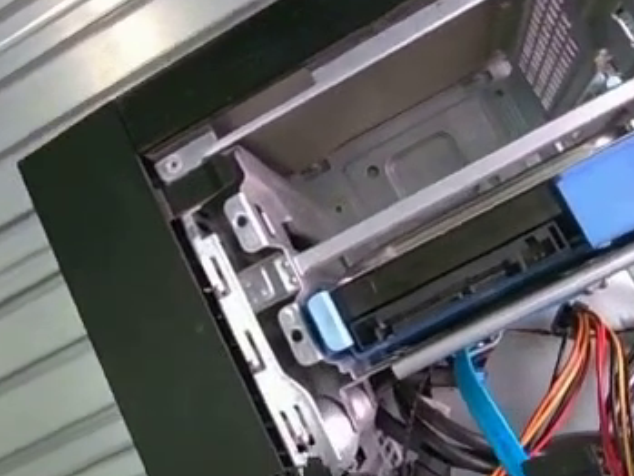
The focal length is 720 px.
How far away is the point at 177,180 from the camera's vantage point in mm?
198

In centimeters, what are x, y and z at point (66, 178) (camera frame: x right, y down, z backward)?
(-7.1, -1.7, -19.9)

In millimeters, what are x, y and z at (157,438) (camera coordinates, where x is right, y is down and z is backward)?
(-43, 53, -189)

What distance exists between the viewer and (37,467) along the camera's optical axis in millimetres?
379

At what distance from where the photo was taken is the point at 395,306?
0.20m

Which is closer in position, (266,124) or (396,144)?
(266,124)

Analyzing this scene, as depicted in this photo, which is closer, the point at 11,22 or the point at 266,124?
the point at 266,124

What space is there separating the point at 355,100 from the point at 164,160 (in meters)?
0.11

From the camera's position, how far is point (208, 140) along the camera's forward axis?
199 millimetres

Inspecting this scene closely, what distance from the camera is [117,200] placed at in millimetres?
196

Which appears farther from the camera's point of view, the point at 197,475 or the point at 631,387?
the point at 631,387

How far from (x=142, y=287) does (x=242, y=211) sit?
0.04 m

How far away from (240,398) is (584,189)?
0.340 feet

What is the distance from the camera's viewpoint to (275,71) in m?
0.19

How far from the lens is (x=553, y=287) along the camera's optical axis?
0.20 metres

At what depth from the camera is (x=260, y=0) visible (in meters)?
0.38

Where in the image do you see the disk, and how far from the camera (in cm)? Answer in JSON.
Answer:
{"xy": [453, 291], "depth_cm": 19.8}

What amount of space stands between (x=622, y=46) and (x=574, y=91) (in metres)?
0.06
